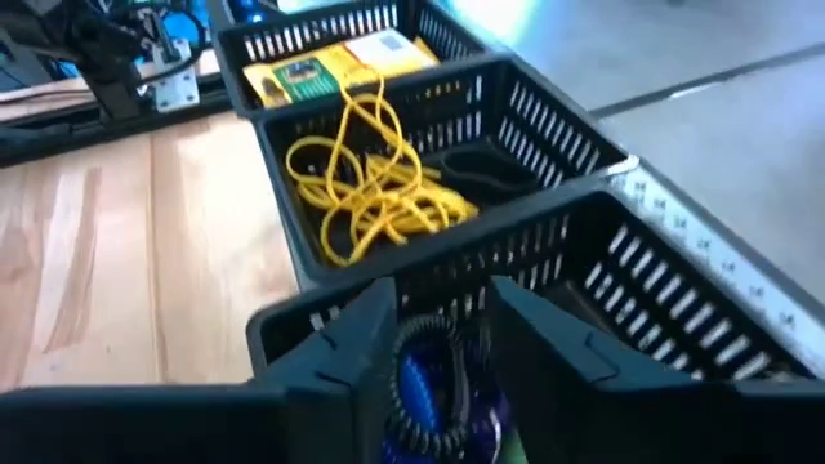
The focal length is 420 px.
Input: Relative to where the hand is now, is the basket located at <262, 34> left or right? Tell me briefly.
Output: Left, I think.
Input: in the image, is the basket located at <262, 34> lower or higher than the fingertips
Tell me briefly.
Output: In the image, the basket located at <262, 34> appears higher than the fingertips.
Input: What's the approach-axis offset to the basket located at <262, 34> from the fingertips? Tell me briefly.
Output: Something like 26.3 centimetres.
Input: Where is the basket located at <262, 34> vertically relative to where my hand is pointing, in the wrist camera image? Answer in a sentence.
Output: Shift 8.5 centimetres up to line up.
